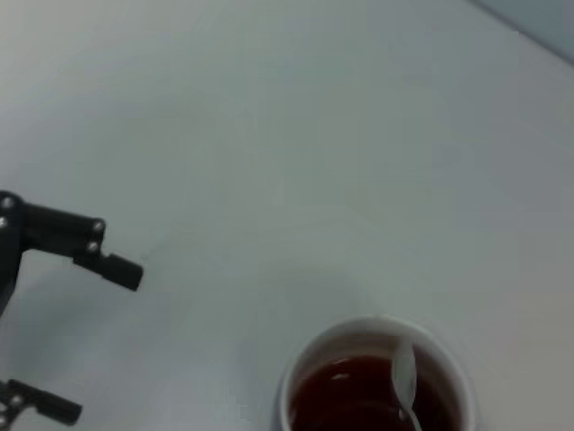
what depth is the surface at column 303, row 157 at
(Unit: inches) 20.0 inches.
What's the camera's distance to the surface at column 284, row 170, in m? 0.505 meters.
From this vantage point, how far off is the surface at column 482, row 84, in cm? 52.7 centimeters.
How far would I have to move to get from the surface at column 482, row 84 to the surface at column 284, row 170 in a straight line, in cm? 14.0 centimeters.
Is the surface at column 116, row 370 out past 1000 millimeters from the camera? No.
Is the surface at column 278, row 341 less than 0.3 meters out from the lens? No.
